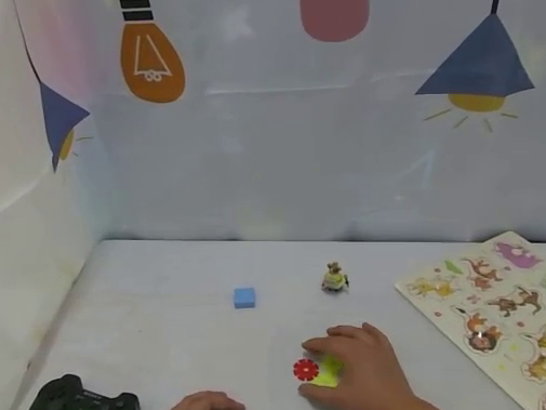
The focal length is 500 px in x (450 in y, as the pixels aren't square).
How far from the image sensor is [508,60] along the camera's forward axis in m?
0.604

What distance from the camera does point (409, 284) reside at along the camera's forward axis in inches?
28.70

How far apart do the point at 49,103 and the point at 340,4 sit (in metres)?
0.388

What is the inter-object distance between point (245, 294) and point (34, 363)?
1.041 feet

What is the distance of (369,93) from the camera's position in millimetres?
639

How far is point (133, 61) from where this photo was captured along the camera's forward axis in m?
0.652

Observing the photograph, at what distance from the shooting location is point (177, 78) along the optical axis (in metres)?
0.646

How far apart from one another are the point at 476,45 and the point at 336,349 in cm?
42.7

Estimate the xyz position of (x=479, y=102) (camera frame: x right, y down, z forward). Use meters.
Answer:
(0.260, -0.145, 0.647)

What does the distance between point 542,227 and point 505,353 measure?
243 millimetres

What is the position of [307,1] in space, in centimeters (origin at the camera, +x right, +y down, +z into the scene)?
(3.8, -25.7, 56.3)

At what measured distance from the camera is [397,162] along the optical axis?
72.4 centimetres

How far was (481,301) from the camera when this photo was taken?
2.306 feet

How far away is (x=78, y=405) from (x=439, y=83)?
24.67 inches

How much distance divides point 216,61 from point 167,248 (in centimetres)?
38.7

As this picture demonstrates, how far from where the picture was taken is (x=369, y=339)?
0.616 meters

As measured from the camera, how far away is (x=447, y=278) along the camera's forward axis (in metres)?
0.737

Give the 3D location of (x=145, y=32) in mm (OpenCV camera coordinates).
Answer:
(-164, -247, 621)
